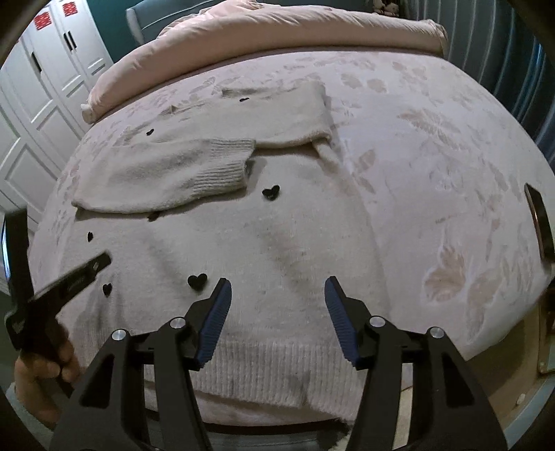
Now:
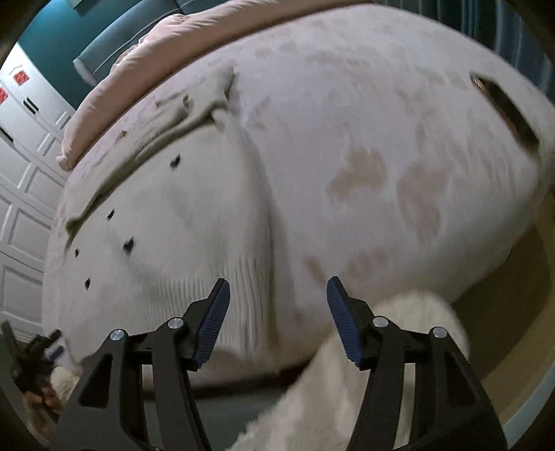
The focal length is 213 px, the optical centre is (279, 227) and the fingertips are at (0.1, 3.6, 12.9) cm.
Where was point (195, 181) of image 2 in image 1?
[304, 230]
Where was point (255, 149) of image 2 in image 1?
[365, 212]
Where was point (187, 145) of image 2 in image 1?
[281, 172]
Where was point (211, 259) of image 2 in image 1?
[322, 334]
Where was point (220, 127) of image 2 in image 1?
[327, 168]
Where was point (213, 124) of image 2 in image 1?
[314, 158]
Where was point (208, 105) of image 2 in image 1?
[313, 133]
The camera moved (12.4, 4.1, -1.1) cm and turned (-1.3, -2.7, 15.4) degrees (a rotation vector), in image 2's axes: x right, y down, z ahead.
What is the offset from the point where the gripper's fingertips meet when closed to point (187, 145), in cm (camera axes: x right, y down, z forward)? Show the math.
In image 1: (281, 172)
Lens distortion: too large to triangulate
Depth ≈ 26.4 cm
Right of the camera ≈ -13.1 cm
Down from the camera ≈ -11.7 cm
Offset = (right, down, depth) − fingertips = (-13.1, -11.7, 26.4) − (0.1, 3.6, 12.9) = (-13.2, -15.3, 13.5) cm
Between the fingers? no
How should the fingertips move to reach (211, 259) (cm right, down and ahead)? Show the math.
In image 1: (322, 334)
Lens distortion: large, but it mostly cancels out here
With the camera's turn undone = (322, 334) rotated by (1.3, 2.7, -15.4) degrees = (358, 313)
Shift in x = 358 − 211 = 147 px
Pixels from centre = 358 − 279 = 79 px
Depth = (focal length × move right − pixels from centre × move ahead) / shift = (213 × 12.4 − 79 × (-1.1)) / 147 = (2641.2 − (-86.9)) / 147 = 2728.1 / 147 = 18.6 cm
Right of the camera ≈ -6.3 cm
Down from the camera ≈ 2.9 cm
Offset = (right, down, depth) − fingertips = (-6.3, 2.9, 18.6) − (0.1, 3.6, 12.9) = (-6.4, -0.7, 5.7) cm
Between the fingers? no
